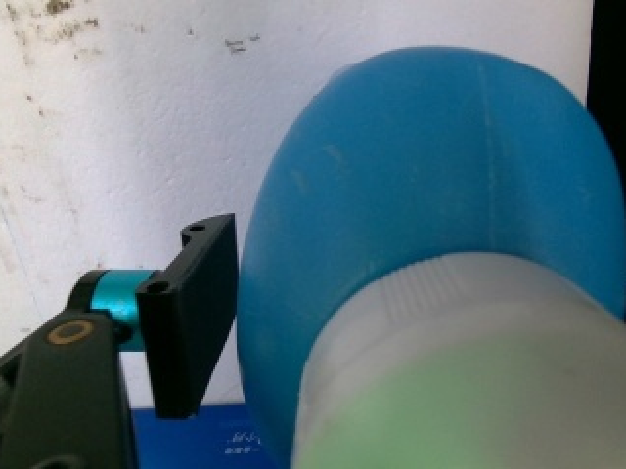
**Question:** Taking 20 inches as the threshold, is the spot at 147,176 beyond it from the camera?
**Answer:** no

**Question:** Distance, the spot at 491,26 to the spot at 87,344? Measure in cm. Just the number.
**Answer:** 20.4

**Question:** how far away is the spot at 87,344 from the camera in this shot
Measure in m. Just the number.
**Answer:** 0.079

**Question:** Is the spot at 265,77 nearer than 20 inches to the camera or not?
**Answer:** yes

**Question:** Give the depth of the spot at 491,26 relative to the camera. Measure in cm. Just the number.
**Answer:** 19.2

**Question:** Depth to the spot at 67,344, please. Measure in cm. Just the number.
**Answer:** 7.9

